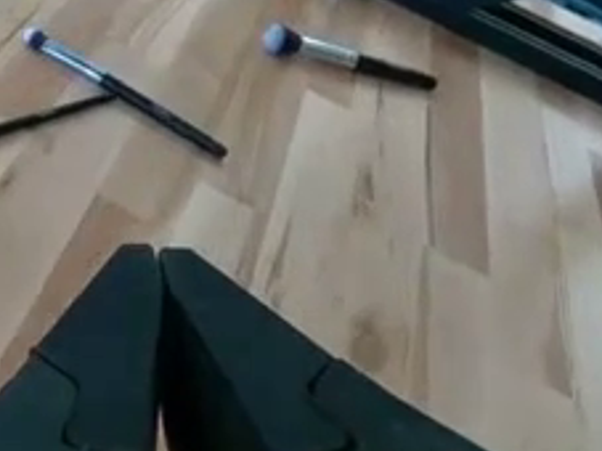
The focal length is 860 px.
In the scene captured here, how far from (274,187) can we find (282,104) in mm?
86

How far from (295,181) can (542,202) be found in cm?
19.8

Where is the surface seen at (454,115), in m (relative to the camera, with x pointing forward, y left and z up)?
(0.670, -0.108, 0.082)

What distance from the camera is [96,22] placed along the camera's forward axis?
53.7 cm

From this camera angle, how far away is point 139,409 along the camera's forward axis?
0.216ft

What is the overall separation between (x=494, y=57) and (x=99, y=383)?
0.750m

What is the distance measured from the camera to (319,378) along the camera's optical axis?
75 millimetres

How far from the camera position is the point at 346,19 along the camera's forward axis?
2.306ft

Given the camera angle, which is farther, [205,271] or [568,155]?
[568,155]

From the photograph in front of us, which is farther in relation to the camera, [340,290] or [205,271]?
[340,290]

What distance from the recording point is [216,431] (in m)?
0.081

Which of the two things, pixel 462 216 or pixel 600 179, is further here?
pixel 600 179

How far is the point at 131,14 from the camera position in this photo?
1.839 ft

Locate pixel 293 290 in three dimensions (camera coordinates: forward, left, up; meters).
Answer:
(0.453, 0.006, -0.033)

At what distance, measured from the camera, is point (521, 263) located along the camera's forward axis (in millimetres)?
567

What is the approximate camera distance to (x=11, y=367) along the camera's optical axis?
340 mm

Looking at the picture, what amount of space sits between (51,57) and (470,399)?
291 millimetres

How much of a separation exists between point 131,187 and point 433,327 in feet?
0.575

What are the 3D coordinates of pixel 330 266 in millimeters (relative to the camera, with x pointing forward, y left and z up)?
(480, -13, -21)

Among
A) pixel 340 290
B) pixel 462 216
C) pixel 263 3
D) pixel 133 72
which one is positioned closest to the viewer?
pixel 340 290

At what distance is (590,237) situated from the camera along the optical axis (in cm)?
63.0

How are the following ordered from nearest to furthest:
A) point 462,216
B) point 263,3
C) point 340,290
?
point 340,290, point 462,216, point 263,3
